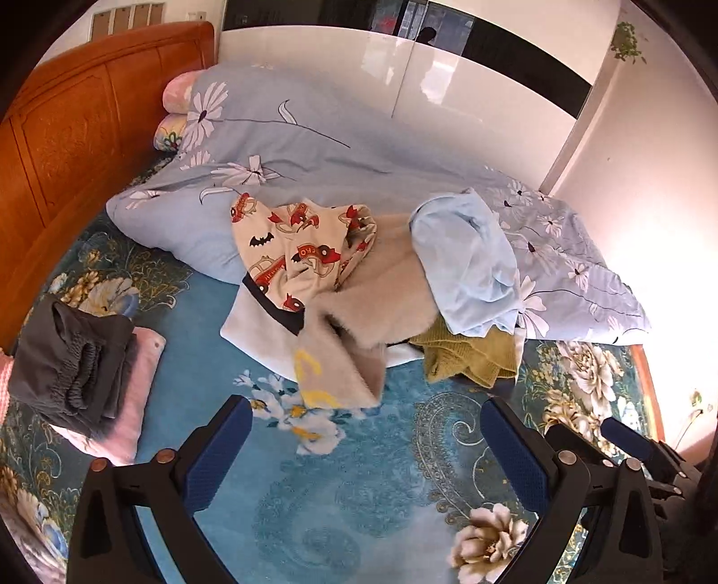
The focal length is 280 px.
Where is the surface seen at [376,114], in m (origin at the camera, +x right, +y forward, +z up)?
(0.041, 0.706, 0.630)

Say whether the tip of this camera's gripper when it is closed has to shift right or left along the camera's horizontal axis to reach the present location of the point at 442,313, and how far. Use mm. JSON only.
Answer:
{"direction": "right", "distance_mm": 116}

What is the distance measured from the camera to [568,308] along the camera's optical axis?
54.5cm

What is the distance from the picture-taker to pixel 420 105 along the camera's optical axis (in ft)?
3.671

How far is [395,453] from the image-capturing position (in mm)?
380

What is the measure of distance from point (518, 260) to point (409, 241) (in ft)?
1.064

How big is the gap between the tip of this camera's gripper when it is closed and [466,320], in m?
0.302

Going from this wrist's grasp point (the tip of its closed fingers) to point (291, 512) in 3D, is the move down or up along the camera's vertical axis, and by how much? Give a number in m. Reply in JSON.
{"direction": "down", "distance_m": 0.242}

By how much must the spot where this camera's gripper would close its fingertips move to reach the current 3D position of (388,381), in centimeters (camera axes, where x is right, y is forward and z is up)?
(4.1, 31.2, -7.4)

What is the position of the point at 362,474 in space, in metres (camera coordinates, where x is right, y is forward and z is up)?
(-0.001, 0.358, -0.232)

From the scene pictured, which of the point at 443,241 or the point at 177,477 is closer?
the point at 177,477

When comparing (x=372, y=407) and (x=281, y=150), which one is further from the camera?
(x=281, y=150)

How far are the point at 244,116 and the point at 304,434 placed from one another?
79.7 centimetres

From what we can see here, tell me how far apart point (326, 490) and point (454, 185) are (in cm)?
82.0

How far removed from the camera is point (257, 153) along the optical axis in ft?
2.041

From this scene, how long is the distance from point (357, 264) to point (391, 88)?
1.236m

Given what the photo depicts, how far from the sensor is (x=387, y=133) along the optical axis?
2.420 ft

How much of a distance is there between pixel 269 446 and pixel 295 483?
0.067 meters

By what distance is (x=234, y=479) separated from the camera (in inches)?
12.65

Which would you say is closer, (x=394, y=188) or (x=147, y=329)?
(x=147, y=329)

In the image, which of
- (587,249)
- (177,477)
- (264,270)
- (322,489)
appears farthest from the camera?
(587,249)

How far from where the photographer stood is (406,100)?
1100mm

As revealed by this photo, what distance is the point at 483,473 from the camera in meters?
0.367

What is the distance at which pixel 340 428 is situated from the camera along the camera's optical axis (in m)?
0.393

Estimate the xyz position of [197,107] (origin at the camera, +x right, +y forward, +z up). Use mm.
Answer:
(-521, 567, 650)

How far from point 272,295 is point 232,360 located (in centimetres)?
13.2

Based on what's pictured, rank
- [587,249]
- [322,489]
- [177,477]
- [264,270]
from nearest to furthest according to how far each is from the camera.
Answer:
[177,477] < [322,489] < [264,270] < [587,249]
